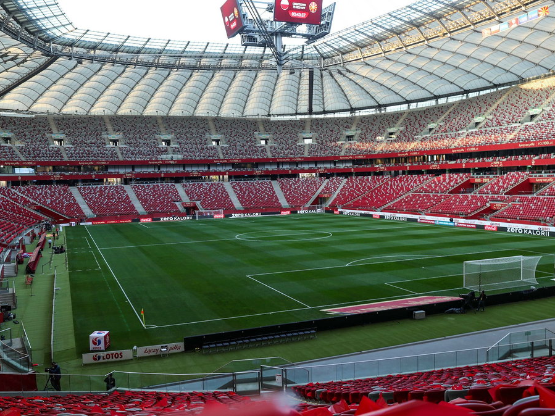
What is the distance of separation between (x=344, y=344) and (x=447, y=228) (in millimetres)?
41890

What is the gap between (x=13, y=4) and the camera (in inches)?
1778

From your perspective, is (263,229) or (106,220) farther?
(106,220)

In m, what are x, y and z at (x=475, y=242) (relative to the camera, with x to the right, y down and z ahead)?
(20.04, 3.48, 47.72)

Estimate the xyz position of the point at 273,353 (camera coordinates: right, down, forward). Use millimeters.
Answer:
(-220, 6759, 21182)

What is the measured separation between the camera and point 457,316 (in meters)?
25.8

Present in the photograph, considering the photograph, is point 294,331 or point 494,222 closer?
point 294,331

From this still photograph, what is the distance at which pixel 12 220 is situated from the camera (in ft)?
196

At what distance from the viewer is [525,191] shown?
215 ft

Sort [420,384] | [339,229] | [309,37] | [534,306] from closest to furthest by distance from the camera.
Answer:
[420,384]
[534,306]
[309,37]
[339,229]

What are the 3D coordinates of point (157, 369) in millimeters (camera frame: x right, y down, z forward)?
(-5240, 7016, 19576)

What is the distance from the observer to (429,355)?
1820cm

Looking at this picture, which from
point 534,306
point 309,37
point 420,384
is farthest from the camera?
point 309,37

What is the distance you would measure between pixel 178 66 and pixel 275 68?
16.8m

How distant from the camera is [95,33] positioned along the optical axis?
5899cm

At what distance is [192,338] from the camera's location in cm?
2139

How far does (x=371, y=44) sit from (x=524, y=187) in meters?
29.9

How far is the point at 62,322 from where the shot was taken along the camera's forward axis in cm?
2509

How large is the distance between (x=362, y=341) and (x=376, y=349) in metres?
1.10

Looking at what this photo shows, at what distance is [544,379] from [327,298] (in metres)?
20.7

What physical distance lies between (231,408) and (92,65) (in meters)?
76.5

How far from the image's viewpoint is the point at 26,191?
76072 millimetres

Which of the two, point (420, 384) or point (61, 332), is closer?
point (420, 384)
